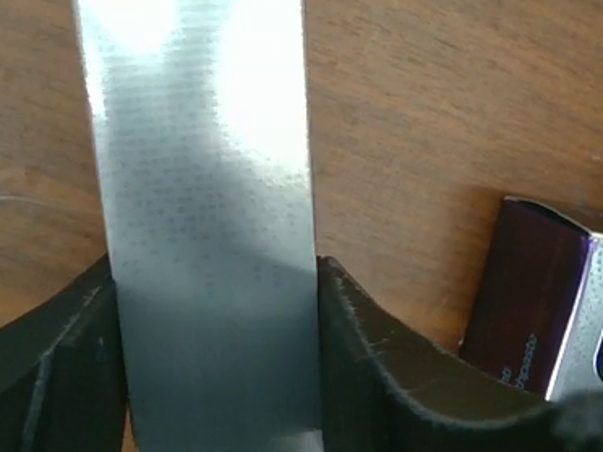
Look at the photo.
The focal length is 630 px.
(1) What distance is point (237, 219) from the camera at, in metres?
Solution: Approx. 0.118 m
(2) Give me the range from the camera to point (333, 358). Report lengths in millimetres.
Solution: Approx. 115 mm
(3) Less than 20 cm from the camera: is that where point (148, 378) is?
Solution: Yes
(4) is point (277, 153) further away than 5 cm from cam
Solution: Yes
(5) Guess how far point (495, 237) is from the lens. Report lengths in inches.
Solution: Approx. 7.6 in
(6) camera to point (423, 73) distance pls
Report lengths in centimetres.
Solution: Approx. 17.6 cm
